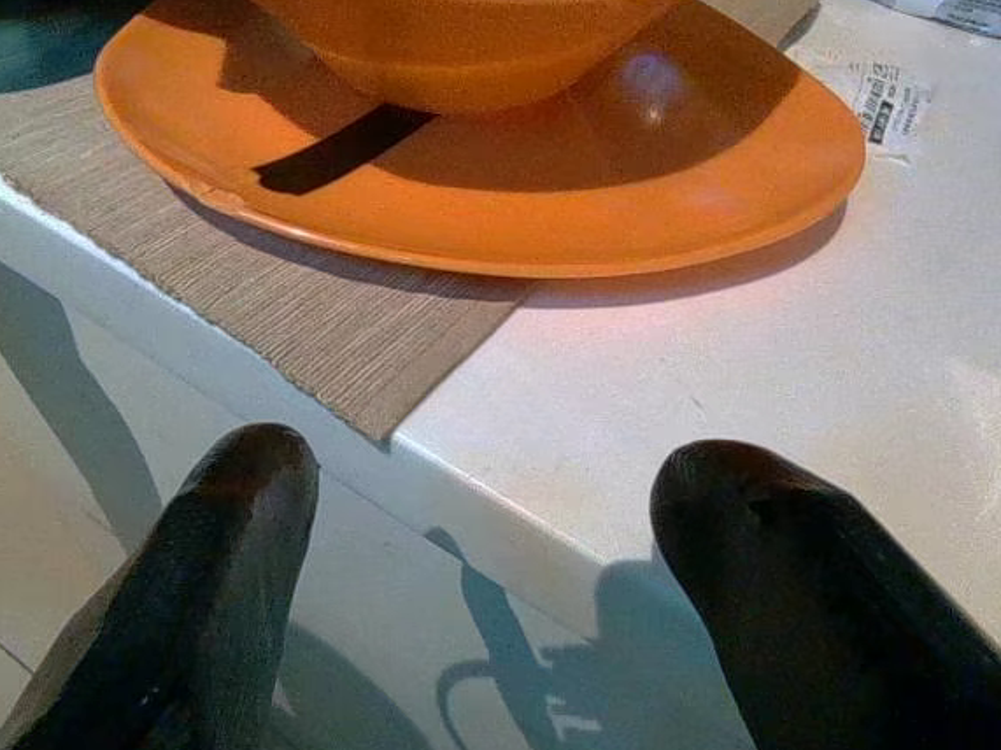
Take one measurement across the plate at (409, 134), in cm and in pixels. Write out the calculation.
Real span ≈ 21.0 cm
Endpoints: (117, 130), (864, 142)
Span in pixels = sqrt((864 - 117)^2 + (142 - 130)^2) = 747 px
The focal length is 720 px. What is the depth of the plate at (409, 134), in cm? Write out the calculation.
Depth = focal length * real span / span in pixels = 720 * 21.0 / 747 = 20.2 cm
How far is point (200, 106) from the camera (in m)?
0.212
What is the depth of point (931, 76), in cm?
28.3
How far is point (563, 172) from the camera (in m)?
0.212
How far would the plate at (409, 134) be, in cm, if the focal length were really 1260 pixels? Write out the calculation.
Depth = focal length * real span / span in pixels = 1260 * 21.0 / 747 = 35.4 cm
